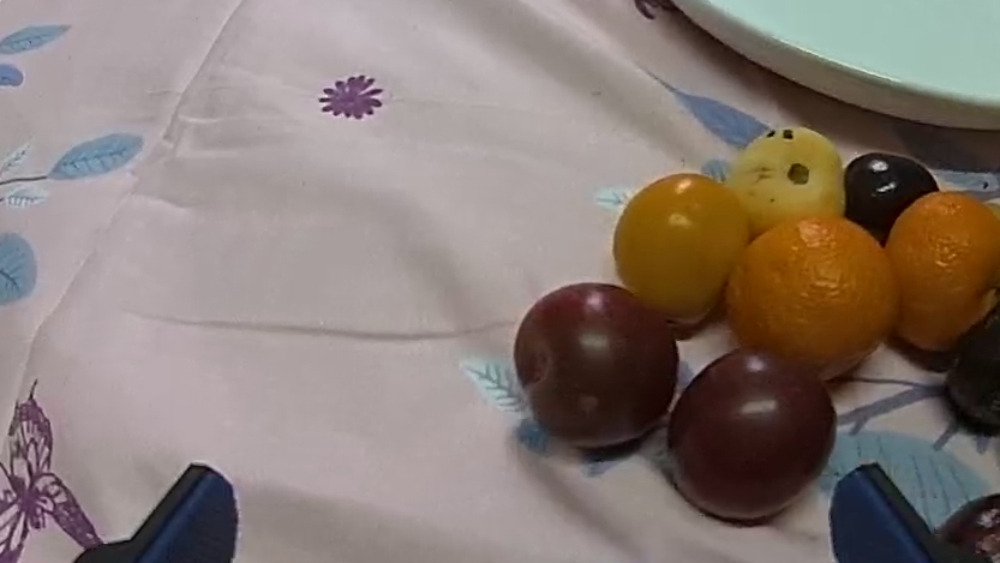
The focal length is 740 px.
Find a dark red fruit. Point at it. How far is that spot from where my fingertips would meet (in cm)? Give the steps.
Where the fingertips would meet: pixel (528, 451), depth: about 13.1 cm
Dark red fruit: pixel (593, 355), depth: about 16.4 cm
Ahead = object depth - fingertip depth = 16.4 - 13.1 = 3.3 cm
Right of the fingertips: about 1.4 cm
Down from the fingertips: about -1.3 cm
Total distance = sqrt(ahead^2 + right^2 + down^2) = sqrt(3.3^2 + 1.4^2 + (-1.3)^2) = 3.8 cm
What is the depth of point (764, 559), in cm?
15.7
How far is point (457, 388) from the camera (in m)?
0.194
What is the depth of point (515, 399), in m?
0.192
